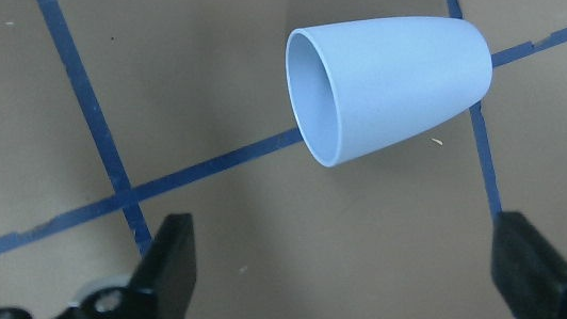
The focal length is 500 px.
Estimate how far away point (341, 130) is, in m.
0.246
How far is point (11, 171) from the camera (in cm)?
28.3
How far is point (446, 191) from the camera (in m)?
0.360
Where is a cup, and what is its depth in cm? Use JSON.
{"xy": [375, 81], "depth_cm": 25.0}
